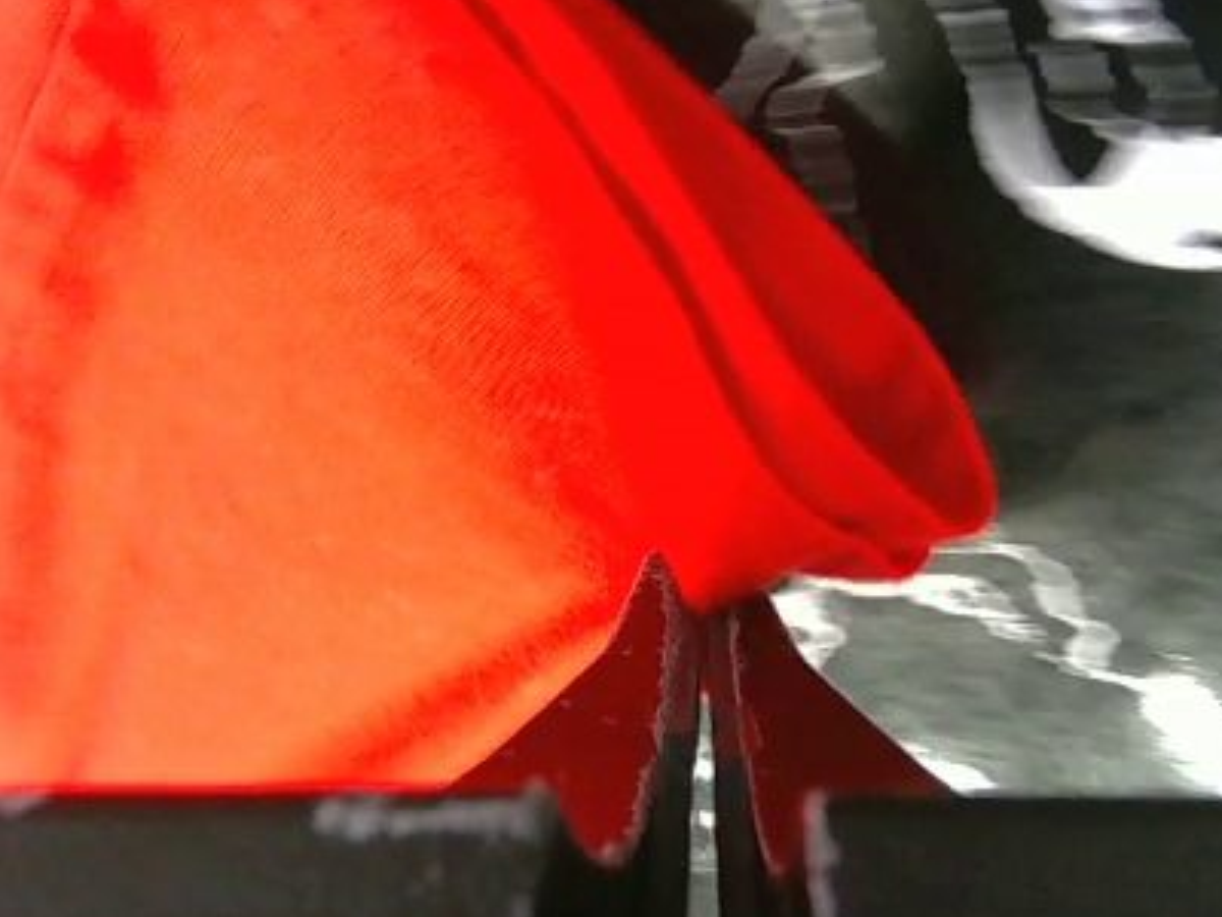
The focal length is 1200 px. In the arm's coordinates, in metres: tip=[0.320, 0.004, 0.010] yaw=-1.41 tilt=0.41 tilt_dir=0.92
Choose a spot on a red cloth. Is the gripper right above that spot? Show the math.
Red cloth: at (255, 294)
Where the gripper would land: (706, 581)
Gap right in the image ≈ -0.054 m
Gap up in the image ≈ 0.034 m
Image right, in the arm's axes = (cos(yaw), sin(yaw)) = (cos(-1.41), sin(-1.41)) = (0.160, -0.987)
Image up, in the arm's axes = (-sin(yaw), cos(yaw)) = (0.987, 0.160)
Move = gap right · image right + gap up · image up = -0.054 · (0.160, -0.987) + 0.034 · (0.987, 0.160) = (0.025, 0.059) m
Target = tip + move = (0.320, 0.004) + (0.025, 0.059) = (0.345, 0.063) m
Length of the move = √(0.025² + 0.059²) = 0.064 m
Lined up (within 0.02 m)? 0.064 ≥ 0.02, so no
